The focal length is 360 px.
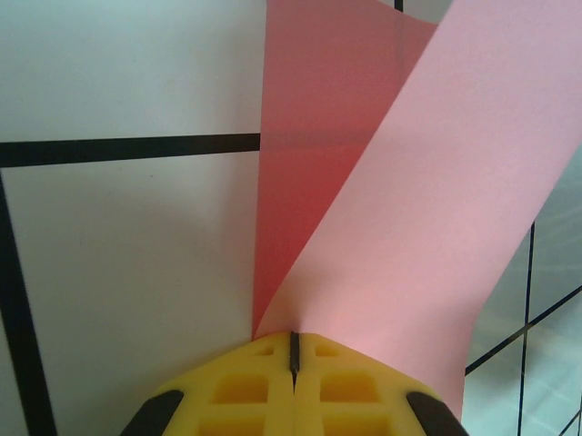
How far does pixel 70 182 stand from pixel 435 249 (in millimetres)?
109

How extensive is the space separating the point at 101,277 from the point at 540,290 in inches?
8.25

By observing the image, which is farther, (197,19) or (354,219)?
(354,219)

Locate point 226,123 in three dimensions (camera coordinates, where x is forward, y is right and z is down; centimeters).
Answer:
(7.8, -1.3, -2.1)

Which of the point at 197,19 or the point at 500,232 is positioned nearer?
the point at 197,19

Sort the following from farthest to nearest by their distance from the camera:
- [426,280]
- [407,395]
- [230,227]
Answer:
[426,280], [230,227], [407,395]

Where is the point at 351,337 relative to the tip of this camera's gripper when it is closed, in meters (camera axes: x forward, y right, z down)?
(0.012, 0.017, 0.001)

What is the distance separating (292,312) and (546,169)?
0.155 meters

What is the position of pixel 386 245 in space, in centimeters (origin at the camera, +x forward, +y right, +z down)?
(10.9, 3.0, 0.8)

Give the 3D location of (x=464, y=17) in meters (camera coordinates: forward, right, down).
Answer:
(0.115, 0.057, -0.066)

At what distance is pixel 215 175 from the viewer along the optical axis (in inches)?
3.06

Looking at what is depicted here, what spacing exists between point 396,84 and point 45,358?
0.107 m

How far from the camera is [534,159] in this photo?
163 millimetres

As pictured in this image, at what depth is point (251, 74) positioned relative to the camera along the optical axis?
0.261 feet

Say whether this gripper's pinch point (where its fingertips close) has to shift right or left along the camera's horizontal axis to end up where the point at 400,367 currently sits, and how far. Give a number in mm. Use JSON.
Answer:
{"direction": "right", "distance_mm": 37}

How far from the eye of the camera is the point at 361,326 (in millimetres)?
108

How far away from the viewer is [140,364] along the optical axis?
0.241 ft

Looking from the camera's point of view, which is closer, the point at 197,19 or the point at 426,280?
the point at 197,19

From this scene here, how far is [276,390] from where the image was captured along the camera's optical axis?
2.50 inches

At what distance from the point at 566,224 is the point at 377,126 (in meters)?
0.166

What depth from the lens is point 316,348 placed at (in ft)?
0.267

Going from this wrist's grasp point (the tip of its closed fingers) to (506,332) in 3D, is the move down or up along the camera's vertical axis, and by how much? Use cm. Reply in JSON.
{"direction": "down", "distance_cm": 2.0}

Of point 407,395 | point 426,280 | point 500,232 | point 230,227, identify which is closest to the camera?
point 407,395

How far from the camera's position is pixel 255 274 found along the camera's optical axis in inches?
3.41

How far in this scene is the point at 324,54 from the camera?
8.9cm

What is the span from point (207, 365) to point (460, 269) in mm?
105

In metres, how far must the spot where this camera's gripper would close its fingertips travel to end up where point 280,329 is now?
0.007
